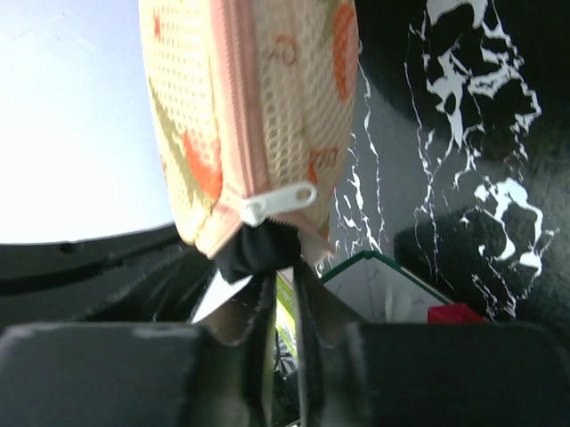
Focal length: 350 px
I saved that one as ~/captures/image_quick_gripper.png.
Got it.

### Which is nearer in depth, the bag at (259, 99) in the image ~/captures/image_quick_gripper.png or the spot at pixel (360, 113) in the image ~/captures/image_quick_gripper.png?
The bag at (259, 99) in the image ~/captures/image_quick_gripper.png

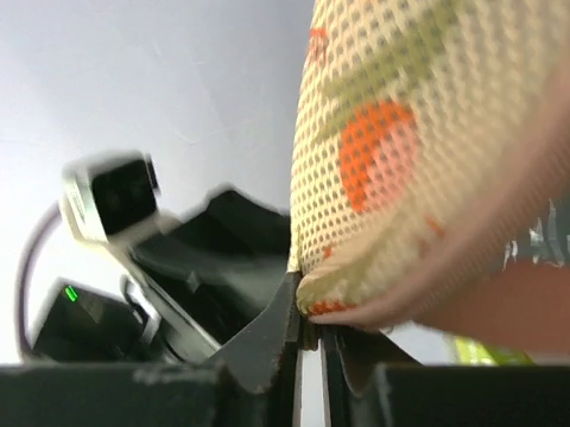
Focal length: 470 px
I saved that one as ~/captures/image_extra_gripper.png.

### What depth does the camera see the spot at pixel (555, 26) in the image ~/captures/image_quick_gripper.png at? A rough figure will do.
Approximately 0.11 m

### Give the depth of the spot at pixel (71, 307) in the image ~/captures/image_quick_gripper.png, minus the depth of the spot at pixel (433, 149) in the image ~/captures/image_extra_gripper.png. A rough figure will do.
0.06 m

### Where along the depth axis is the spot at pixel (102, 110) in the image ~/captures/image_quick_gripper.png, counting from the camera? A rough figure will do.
Approximately 0.55 m

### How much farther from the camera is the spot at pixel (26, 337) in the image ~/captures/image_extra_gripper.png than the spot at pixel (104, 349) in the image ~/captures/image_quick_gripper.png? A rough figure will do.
0.25 m

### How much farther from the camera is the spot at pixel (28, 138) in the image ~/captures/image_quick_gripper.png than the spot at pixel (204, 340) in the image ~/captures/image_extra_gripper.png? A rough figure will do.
0.30 m

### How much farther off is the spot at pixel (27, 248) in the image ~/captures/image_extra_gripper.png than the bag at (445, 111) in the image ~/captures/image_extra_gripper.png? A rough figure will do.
Approximately 0.53 m

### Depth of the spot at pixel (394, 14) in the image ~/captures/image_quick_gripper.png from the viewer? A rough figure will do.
Approximately 0.16 m

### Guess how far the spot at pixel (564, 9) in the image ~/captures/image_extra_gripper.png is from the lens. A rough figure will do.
Approximately 0.07 m

